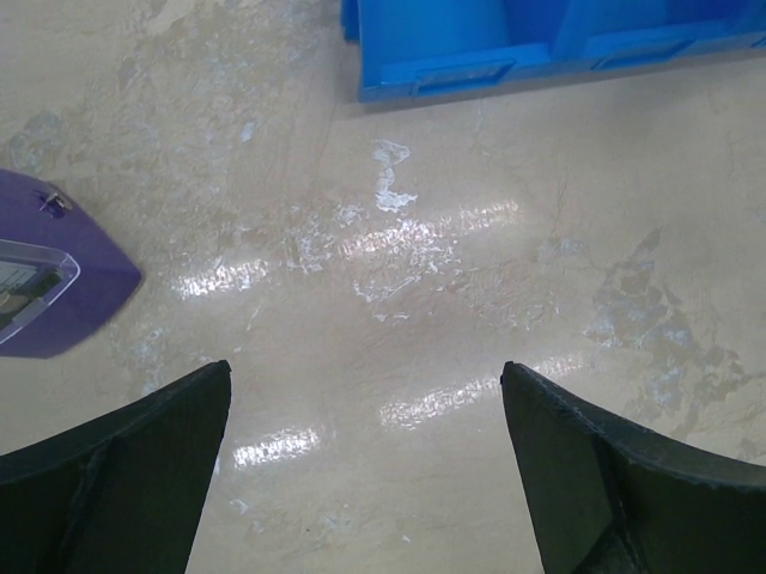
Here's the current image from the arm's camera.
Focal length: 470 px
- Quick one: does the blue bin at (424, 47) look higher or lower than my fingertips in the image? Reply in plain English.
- The blue bin at (424, 47) is higher in the image.
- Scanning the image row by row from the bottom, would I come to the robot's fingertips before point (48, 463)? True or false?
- False.
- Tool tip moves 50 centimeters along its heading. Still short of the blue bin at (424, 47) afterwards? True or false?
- False
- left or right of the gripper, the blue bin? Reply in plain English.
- The answer is right.
